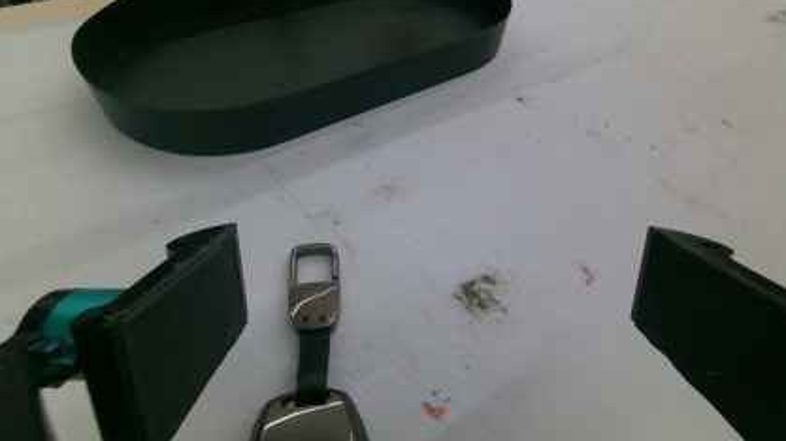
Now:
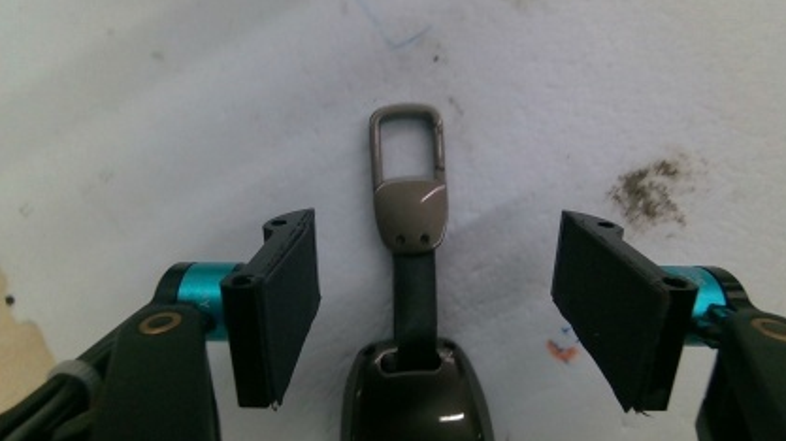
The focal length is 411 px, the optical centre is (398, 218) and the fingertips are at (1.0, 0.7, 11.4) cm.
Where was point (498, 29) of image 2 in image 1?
[375, 208]
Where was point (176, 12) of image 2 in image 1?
[174, 199]
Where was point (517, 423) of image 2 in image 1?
out of view
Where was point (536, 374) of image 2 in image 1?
[414, 431]
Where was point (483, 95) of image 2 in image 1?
[366, 241]
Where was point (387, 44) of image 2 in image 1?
[306, 216]
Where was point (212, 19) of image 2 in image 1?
[196, 203]
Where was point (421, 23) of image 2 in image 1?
[327, 205]
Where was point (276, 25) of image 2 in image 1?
[237, 206]
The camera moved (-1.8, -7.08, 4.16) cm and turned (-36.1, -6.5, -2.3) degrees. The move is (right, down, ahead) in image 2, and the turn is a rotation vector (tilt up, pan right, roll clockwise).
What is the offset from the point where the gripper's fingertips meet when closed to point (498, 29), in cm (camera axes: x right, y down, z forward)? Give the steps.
Same point in image 1: (375, 208)
Lens distortion: small
With the camera's turn undone = (375, 208) rotated by (36.1, 6.5, 2.3) degrees = (430, -98)
Disparity in y = -98 - 29 = -127 px
Pixels from centre = -98 - 218 = -316 px
Depth = (focal length * move down - pixels from centre * move ahead) / disparity = (411 * (-7.08) - (-316) * 4.16) / (-127) = (-2909.88 - (-1314.56)) / (-127) = -1595.32 / (-127) = 12.6 cm
Right of the camera = (x - centre x) * depth / focal length = (498 - 398) * 12.6 / 411 = 3.1 cm
Down from the camera = (y - centre y) * depth / focal length = (29 - 218) * 12.6 / 411 = -5.8 cm
Offset = (right, down, depth) - fingertips = (3.1, -5.8, 12.6) - (1.0, 0.7, 11.4) = (2.1, -6.5, 1.2) cm
Between the fingers? no
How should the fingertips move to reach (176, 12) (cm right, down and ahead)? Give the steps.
Same point in image 1: (174, 199)
Lens distortion: small
With the camera's turn undone = (174, 199) rotated by (36.1, 6.5, 2.3) degrees = (187, -112)
Disparity in y = -112 - 12 = -124 px
Pixels from centre = -112 - 218 = -330 px
Depth = (focal length * move down - pixels from centre * move ahead) / disparity = (411 * (-7.08) - (-330) * 4.16) / (-124) = (-2909.88 - (-1372.8)) / (-124) = -1537.08 / (-124) = 12.4 cm
Right of the camera = (x - centre x) * depth / focal length = (176 - 398) * 12.4 / 411 = -6.7 cm
Down from the camera = (y - centre y) * depth / focal length = (12 - 218) * 12.4 / 411 = -6.2 cm
Offset = (right, down, depth) - fingertips = (-6.7, -6.2, 12.4) - (1.0, 0.7, 11.4) = (-7.7, -6.9, 1.0) cm
Between the fingers? no
